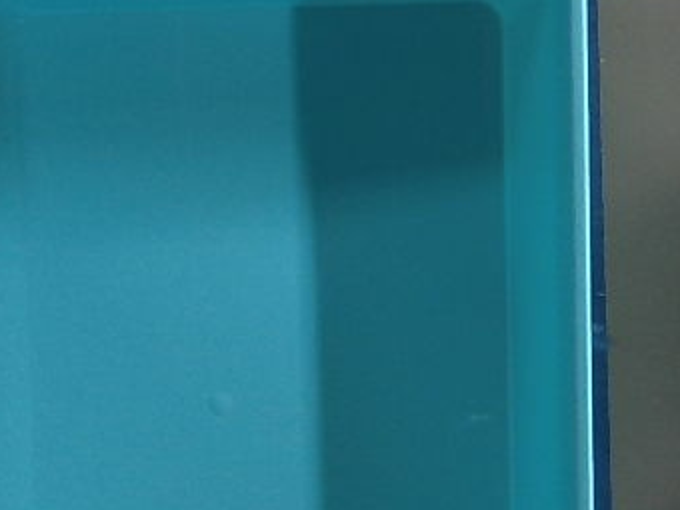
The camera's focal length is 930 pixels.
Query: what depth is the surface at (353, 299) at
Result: 0.360 m
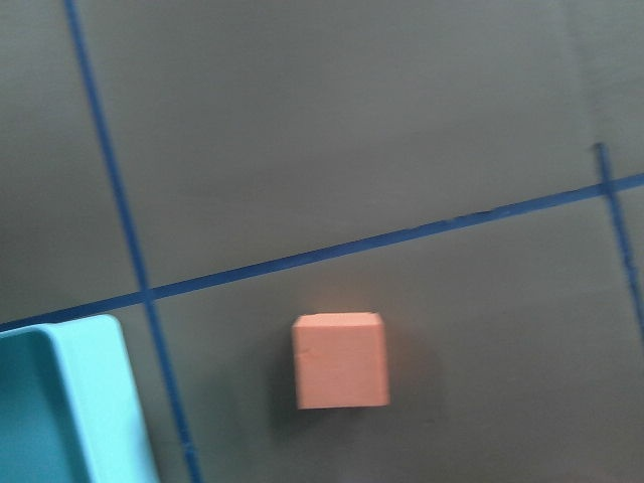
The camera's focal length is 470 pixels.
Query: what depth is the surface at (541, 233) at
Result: 0.362 m
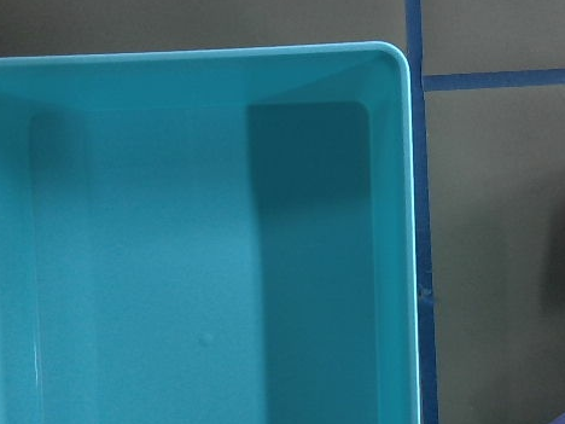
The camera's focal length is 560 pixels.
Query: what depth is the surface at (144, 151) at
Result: 0.373 m
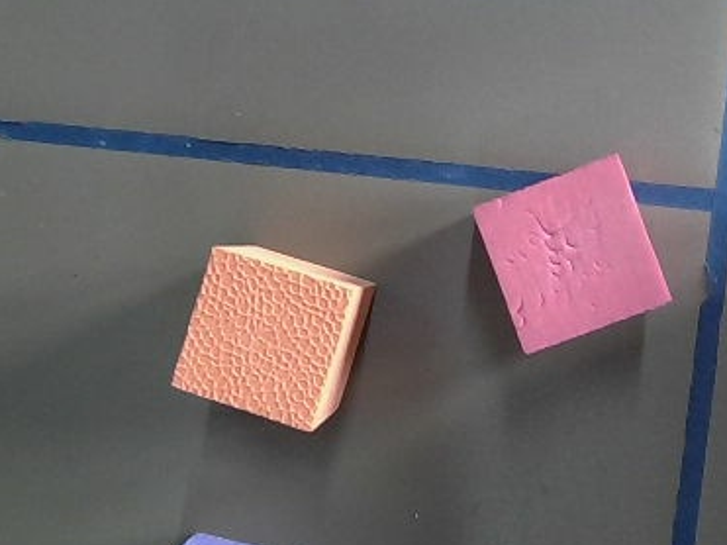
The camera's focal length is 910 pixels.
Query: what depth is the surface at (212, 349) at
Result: 0.364 m
